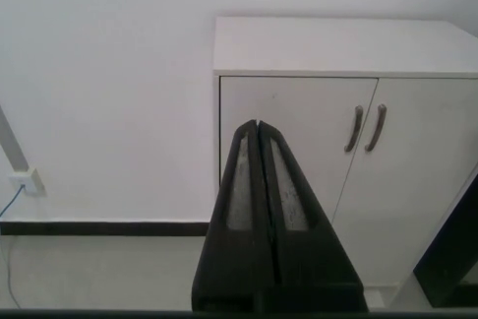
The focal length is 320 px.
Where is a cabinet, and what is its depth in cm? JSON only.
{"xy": [361, 48], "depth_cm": 50.1}
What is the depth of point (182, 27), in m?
0.65
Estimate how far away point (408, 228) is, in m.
0.67
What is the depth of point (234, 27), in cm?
57.5
